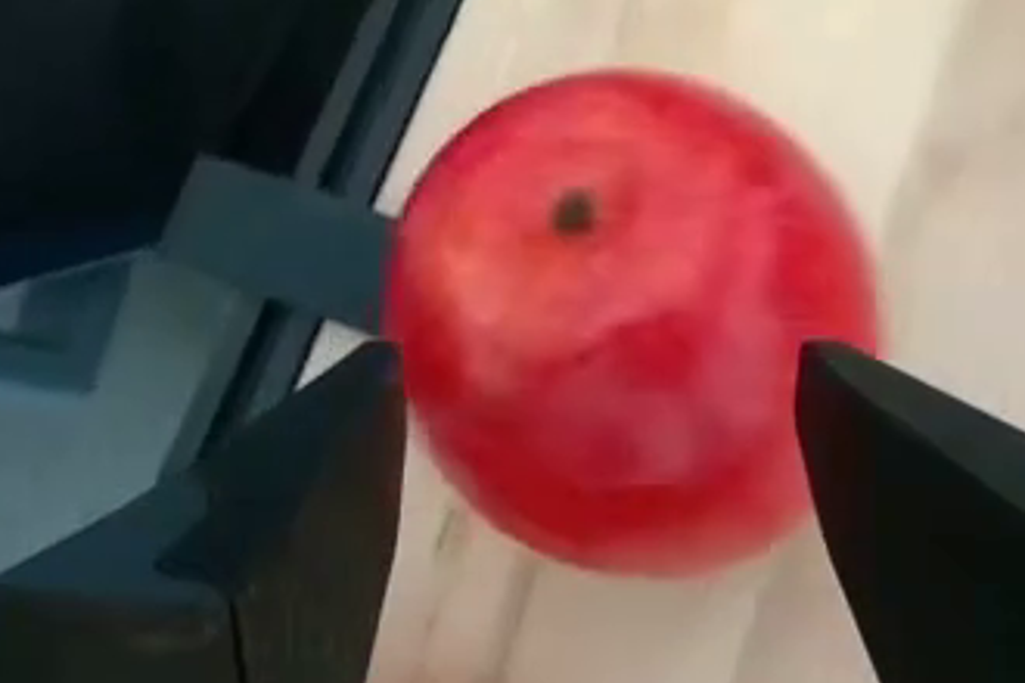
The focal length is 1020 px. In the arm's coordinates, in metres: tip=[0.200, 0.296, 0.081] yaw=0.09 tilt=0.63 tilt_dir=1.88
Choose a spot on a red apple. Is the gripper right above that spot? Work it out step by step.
Red apple: pixel (619, 324)
Spot straight below the gripper: (634, 391)
Offset right in the picture: about -0.001 m
Offset up in the picture: about 0.008 m
Picture right, in the arm's axes = (cos(yaw), sin(yaw)) = (cos(0.09), sin(0.09)) = (0.996, 0.090)
Picture up, in the arm's axes = (-sin(yaw), cos(yaw)) = (-0.090, 0.996)
Move = offset right * picture right + offset up * picture up = -0.001 * (0.996, 0.090) + 0.008 * (-0.090, 0.996) = (-0.002, 0.008) m
Target = tip + move = (0.200, 0.296) + (-0.002, 0.008) = (0.198, 0.304) m
Length of the move = sqrt((-0.002)^2 + 0.008^2) = 0.008 m
Lined up (within 0.02 m)? 0.008 < 0.02, so yes
